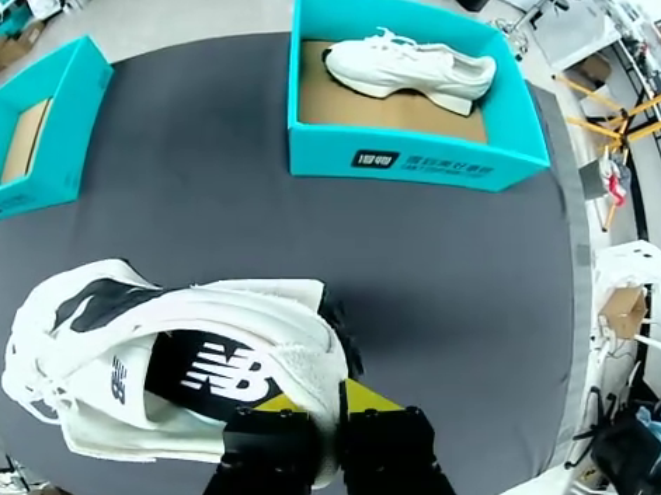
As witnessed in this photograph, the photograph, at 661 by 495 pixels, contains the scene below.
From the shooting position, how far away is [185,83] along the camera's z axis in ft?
1.41

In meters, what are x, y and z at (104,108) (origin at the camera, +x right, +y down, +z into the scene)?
(-0.439, -0.285, 0.405)

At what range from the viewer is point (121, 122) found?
0.41 m

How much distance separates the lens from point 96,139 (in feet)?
1.30

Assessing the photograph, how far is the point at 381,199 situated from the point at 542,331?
41.0 centimetres

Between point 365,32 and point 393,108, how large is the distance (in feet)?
0.55

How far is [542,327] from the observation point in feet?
1.49

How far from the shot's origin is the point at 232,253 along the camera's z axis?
40.5cm

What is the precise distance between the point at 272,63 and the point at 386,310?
46.5 centimetres

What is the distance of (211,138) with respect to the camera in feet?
1.39

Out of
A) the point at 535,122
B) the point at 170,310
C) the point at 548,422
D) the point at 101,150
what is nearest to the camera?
the point at 170,310

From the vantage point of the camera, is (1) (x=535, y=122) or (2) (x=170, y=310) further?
(1) (x=535, y=122)

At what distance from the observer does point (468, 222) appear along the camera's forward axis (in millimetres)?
455

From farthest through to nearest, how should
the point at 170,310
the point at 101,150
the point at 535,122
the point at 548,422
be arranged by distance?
the point at 548,422, the point at 101,150, the point at 535,122, the point at 170,310

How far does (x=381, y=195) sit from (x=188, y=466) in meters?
0.55

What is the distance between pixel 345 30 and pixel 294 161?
0.986 feet

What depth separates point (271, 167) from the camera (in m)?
0.43

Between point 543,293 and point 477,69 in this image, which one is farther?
point 543,293

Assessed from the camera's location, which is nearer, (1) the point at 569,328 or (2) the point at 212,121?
(2) the point at 212,121

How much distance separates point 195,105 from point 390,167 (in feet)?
1.12

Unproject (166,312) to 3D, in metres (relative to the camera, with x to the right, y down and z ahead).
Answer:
(-0.064, 0.024, 0.100)

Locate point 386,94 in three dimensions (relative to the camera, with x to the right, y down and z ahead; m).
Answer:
(0.095, -0.264, 0.452)

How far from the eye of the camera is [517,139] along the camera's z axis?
40.1 cm
